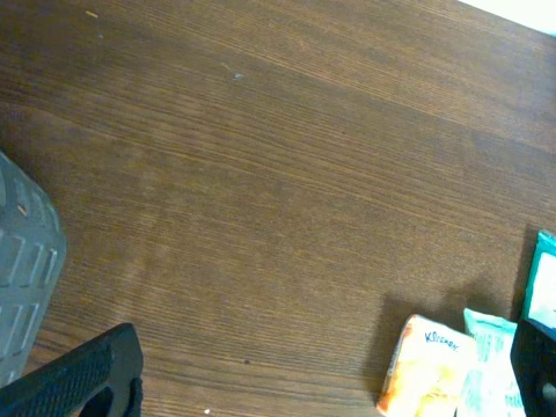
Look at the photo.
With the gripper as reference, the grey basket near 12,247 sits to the left.
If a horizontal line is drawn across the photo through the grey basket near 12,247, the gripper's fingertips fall below it.
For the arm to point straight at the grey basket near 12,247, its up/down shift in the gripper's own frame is 1 in down.
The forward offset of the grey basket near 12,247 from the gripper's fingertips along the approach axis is 3 in.
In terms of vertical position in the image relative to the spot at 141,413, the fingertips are further up.
